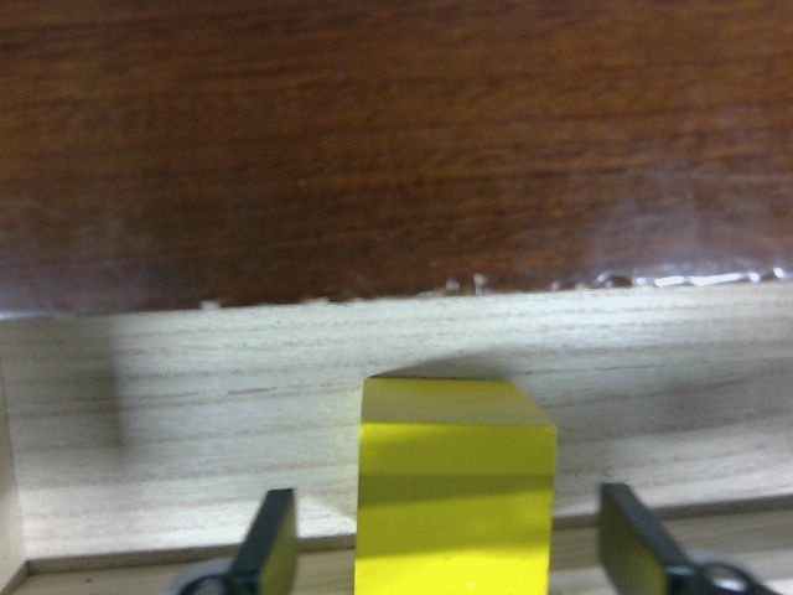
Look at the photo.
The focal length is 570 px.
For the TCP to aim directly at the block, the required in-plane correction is 2mm right and 21mm up.
